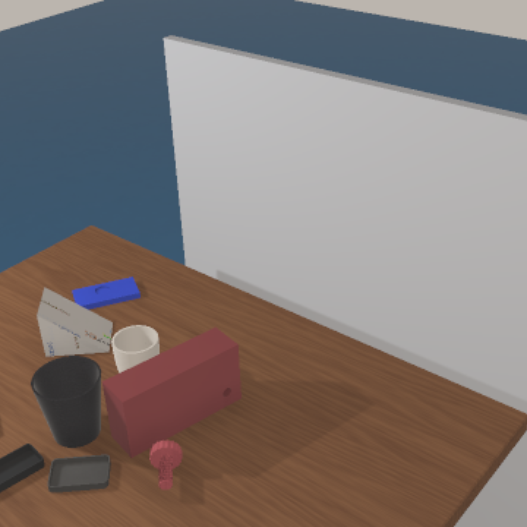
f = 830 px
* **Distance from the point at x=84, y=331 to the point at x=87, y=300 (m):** 0.11
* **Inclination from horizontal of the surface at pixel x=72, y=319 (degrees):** 39
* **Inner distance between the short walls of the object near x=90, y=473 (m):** 0.07
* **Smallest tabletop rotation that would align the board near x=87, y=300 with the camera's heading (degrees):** 71
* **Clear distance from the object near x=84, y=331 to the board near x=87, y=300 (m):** 0.04
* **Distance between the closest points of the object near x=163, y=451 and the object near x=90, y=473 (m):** 0.05
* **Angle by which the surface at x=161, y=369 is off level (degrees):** 0
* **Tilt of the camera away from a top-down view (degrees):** 58
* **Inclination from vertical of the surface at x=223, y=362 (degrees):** 1
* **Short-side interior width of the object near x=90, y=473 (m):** 0.04
